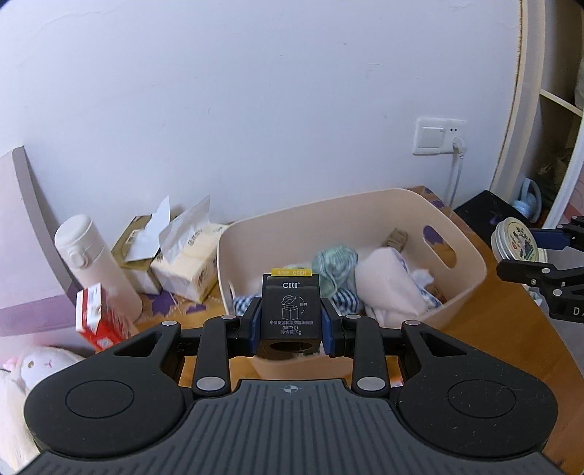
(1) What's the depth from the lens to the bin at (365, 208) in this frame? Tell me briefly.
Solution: Roughly 39.8 cm from the viewpoint.
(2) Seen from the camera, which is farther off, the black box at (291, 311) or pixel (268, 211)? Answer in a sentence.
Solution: That's pixel (268, 211).
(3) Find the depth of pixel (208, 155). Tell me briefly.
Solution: Around 44.2 cm.
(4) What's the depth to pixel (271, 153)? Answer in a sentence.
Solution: I'd say 47.7 cm.
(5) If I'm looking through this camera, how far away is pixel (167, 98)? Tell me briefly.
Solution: 35.5 cm, roughly.
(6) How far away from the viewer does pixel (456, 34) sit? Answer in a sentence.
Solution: I'd estimate 39.6 cm.
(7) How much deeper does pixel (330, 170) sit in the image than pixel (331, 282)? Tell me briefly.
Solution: About 27.0 cm further away.
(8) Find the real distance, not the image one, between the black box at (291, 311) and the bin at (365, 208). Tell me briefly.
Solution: Estimated: 30.3 cm.
